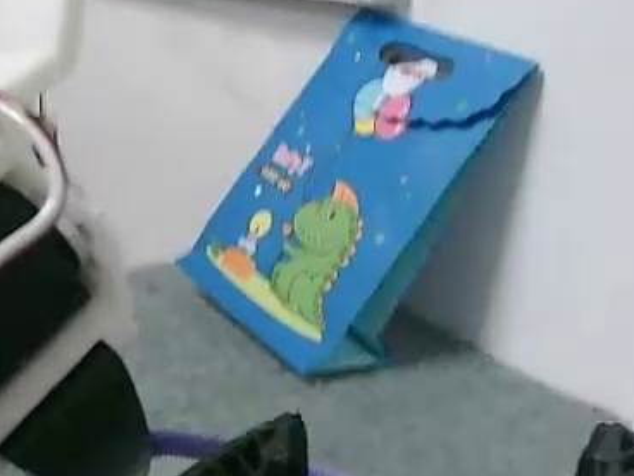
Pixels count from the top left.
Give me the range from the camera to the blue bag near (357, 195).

543mm

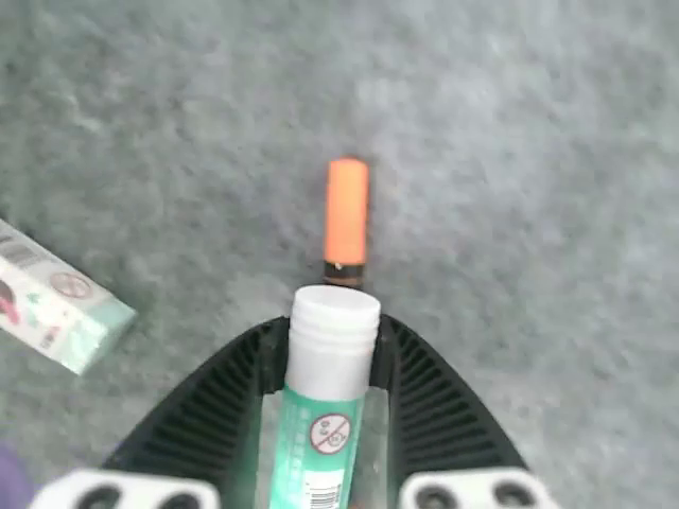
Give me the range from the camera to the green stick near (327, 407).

115mm

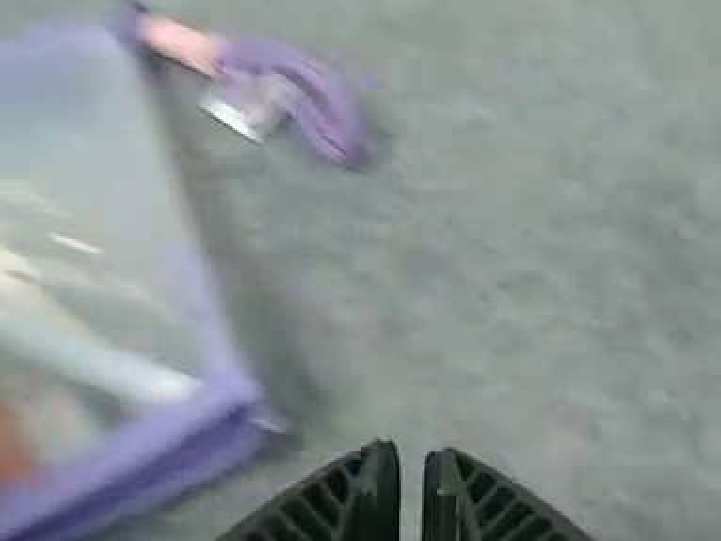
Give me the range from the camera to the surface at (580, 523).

224mm

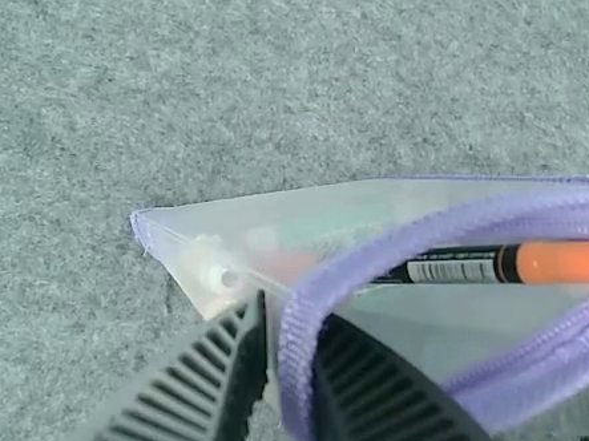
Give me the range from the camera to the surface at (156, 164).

307mm

